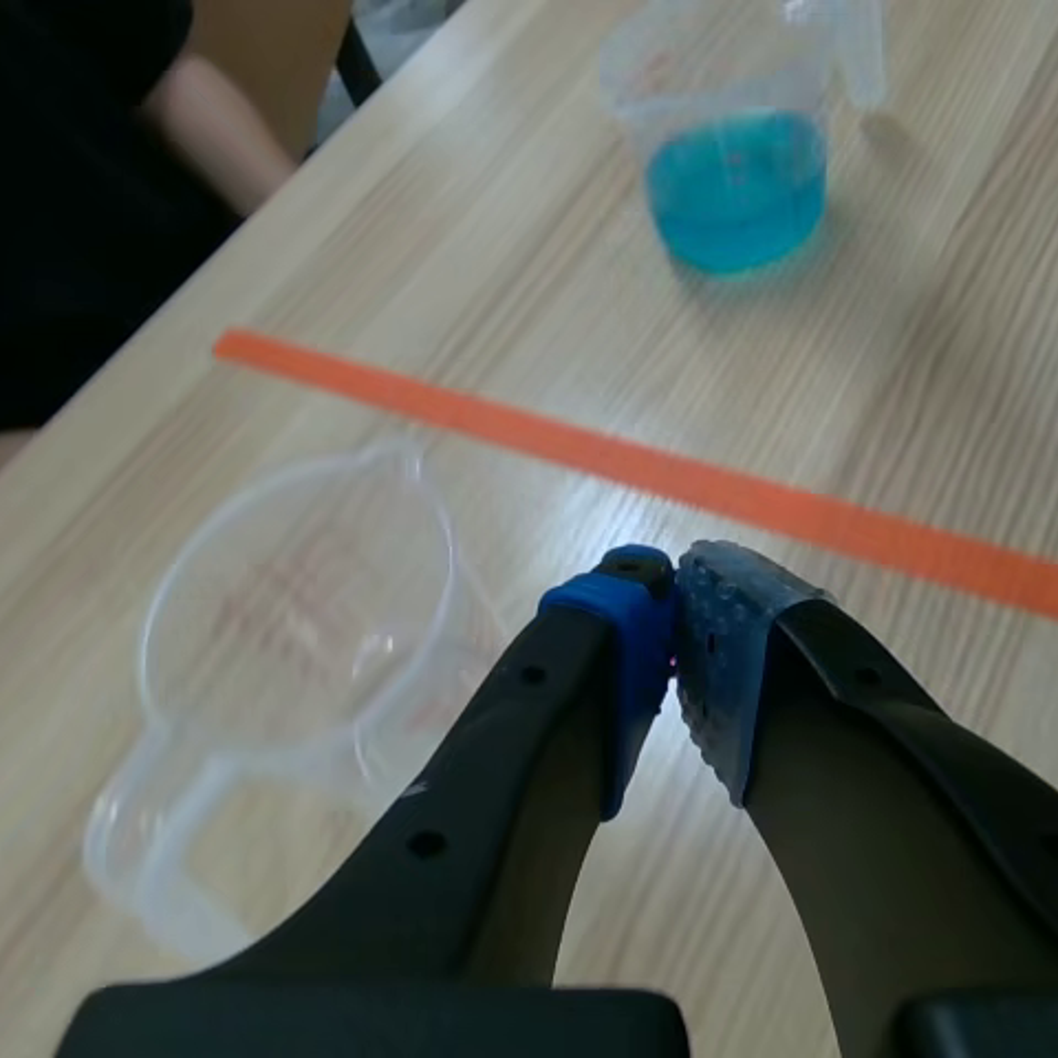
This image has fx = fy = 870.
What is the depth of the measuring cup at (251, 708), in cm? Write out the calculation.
Real size: about 18.1 cm
Edge pixels: (88, 874), (445, 512)
Size in the image = sqrt((445 - 88)^2 + (874 - 512)^2) = 508 px
Distance = focal length * real size / size in the image = 870 * 18.1 / 508 = 31.0 cm
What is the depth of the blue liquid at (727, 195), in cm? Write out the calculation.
Real size: about 7.2 cm
Edge pixels: (656, 215), (826, 169)
Size in the image = sqrt((826 - 656)^2 + (215 - 169)^2) = 176 px
Distance = focal length * real size / size in the image = 870 * 7.2 / 176 = 35.6 cm
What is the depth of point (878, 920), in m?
0.081
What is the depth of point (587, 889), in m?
0.254
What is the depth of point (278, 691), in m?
0.323
